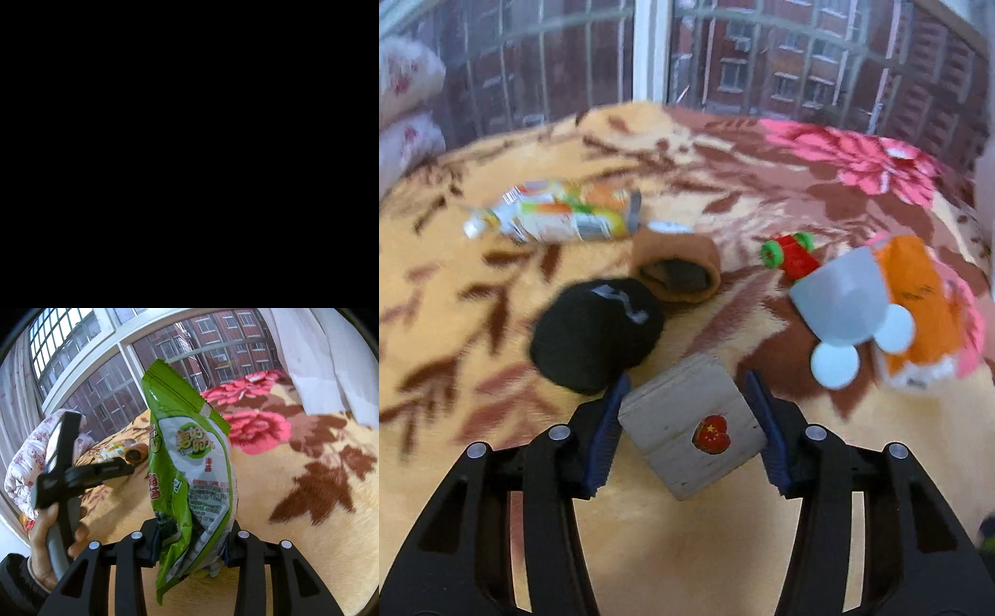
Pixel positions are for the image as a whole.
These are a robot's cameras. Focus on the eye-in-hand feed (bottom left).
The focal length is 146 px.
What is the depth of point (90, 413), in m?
0.765
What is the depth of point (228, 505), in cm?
7.2
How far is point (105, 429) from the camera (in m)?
0.852
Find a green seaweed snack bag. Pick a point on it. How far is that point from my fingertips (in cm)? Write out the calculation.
Where the fingertips would meet: pixel (191, 512), depth ≈ 12.9 cm
Green seaweed snack bag: pixel (189, 459), depth ≈ 7.2 cm
Forward = object depth - fingertip depth = 7.2 - 12.9 = -5.7 cm
Right of the fingertips ≈ -0.2 cm
Down from the fingertips ≈ -4.3 cm
Distance = sqrt(forward^2 + right^2 + down^2) = sqrt((-5.7)^2 + (-0.2)^2 + (-4.3)^2) = 7.1 cm
